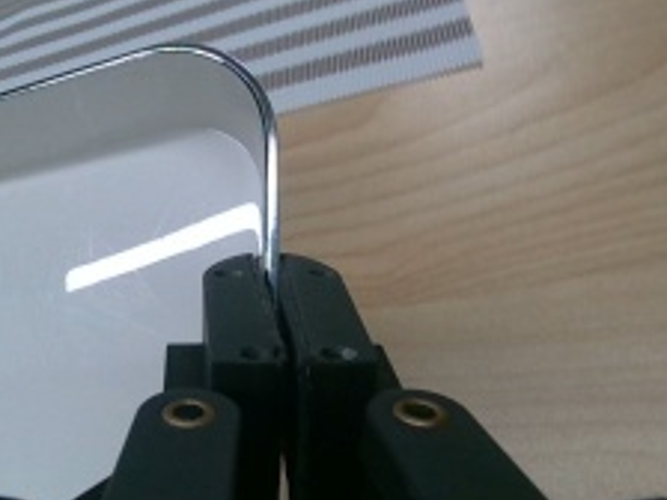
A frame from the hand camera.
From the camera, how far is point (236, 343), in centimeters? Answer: 7.7 cm.
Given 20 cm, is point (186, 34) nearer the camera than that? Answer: No.
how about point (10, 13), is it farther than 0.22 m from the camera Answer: Yes.
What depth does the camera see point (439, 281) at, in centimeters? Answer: 17.2 cm.
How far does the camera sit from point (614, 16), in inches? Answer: 8.6 in.
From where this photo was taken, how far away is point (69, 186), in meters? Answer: 0.167 m.
